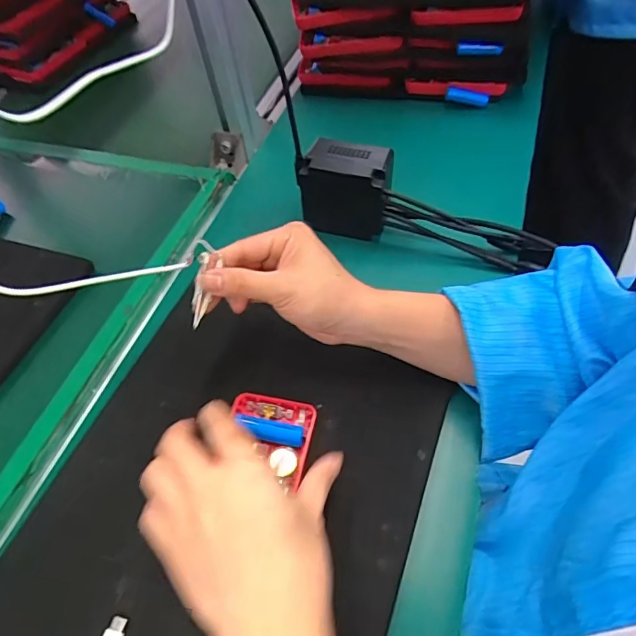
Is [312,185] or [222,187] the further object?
[222,187]

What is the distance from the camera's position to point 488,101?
1.918ft

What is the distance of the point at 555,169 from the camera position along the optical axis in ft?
2.444

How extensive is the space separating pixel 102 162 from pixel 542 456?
54.2 cm

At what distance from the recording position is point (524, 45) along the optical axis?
543 mm

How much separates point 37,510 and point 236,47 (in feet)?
1.483

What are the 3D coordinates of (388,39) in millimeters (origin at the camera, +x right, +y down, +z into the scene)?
(82, -324, 556)

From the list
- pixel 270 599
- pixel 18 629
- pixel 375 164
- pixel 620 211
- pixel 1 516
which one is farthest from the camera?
pixel 620 211

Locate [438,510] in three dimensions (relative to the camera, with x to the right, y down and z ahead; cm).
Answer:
(9.1, 14.6, 36.2)

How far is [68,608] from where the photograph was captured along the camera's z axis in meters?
0.300

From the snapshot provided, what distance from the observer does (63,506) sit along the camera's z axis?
331 mm

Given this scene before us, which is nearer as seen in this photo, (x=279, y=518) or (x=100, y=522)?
(x=279, y=518)

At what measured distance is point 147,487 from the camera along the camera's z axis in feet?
0.856

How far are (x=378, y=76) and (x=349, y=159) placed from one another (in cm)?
24.5

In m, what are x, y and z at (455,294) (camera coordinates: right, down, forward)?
(0.097, -0.016, 0.335)

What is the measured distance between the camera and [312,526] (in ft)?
0.806

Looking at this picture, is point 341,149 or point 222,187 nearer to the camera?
point 341,149

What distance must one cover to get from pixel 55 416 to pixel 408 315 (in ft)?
0.951

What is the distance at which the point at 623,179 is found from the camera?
78.9 cm

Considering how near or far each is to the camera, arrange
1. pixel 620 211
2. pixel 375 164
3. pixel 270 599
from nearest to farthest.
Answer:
1. pixel 270 599
2. pixel 375 164
3. pixel 620 211

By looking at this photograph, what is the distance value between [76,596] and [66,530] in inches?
1.65

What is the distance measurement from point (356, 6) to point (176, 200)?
0.998ft

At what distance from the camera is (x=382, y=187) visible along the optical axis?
1.397 feet
